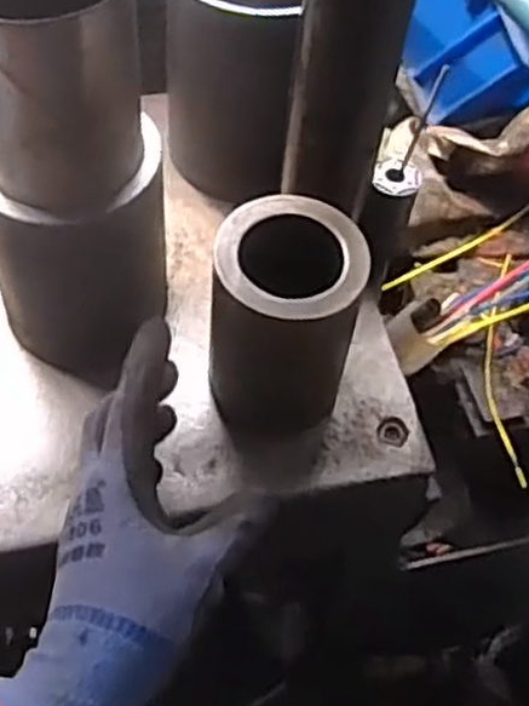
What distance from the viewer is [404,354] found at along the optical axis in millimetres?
731

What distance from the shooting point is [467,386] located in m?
0.722

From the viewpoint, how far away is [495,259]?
801 mm

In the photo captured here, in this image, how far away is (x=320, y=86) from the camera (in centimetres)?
51.8

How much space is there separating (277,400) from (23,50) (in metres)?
0.277

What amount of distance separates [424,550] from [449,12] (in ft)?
1.621

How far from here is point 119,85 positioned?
0.450 m

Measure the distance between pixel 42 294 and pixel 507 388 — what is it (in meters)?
0.375

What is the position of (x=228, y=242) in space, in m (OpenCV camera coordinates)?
(-0.021, -0.064, 0.498)

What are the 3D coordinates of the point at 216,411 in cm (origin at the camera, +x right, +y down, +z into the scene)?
(-3.3, 3.5, 60.2)

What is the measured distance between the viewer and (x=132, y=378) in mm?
459

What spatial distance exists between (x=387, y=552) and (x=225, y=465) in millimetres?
192

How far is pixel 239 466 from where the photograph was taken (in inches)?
22.80

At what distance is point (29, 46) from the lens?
0.403 metres

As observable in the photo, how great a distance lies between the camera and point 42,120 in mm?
436

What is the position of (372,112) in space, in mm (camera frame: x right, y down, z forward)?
(68, -153, 540)
